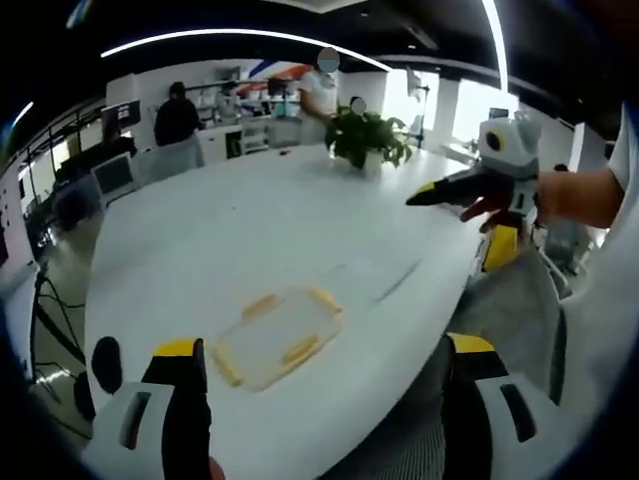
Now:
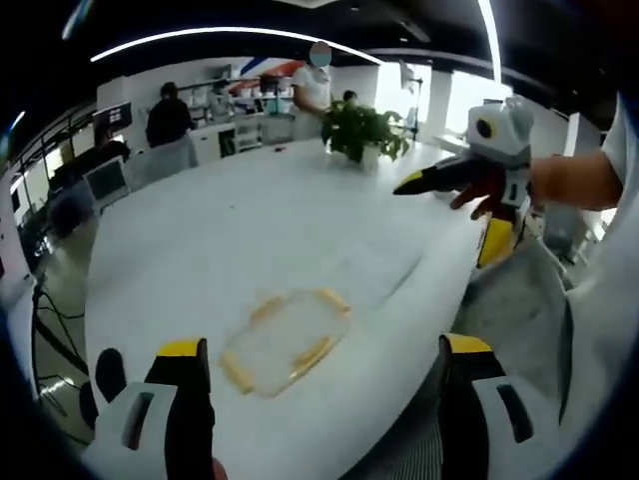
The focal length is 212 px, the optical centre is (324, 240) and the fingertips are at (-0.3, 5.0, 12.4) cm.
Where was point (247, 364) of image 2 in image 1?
[238, 358]
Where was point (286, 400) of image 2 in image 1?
[274, 394]
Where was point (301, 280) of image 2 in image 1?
[296, 280]
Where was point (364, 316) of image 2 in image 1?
[357, 317]
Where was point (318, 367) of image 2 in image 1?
[307, 364]
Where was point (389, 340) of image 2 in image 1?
[381, 341]
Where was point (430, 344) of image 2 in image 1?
[422, 347]
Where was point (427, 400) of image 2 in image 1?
[415, 400]
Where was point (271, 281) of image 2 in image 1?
[266, 280]
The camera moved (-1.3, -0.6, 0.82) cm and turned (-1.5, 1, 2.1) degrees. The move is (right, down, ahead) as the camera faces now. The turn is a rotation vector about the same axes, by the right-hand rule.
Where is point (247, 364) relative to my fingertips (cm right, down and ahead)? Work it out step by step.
In image 1: (238, 358)
Lens distortion: too large to triangulate
Depth ≈ 23.5 cm
Right of the camera ≈ -10.4 cm
Down from the camera ≈ 16.6 cm
Offset = (right, down, depth) − fingertips = (-10.4, 16.6, 23.5) − (-0.3, 5.0, 12.4) = (-10.1, 11.6, 11.1) cm
Between the fingers? no
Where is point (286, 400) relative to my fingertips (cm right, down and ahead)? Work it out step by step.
In image 1: (274, 394)
Lens distortion: too large to triangulate
Depth ≈ 20.2 cm
Right of the camera ≈ -4.8 cm
Down from the camera ≈ 19.6 cm
Offset = (right, down, depth) − fingertips = (-4.8, 19.6, 20.2) − (-0.3, 5.0, 12.4) = (-4.5, 14.6, 7.8) cm
Between the fingers? no
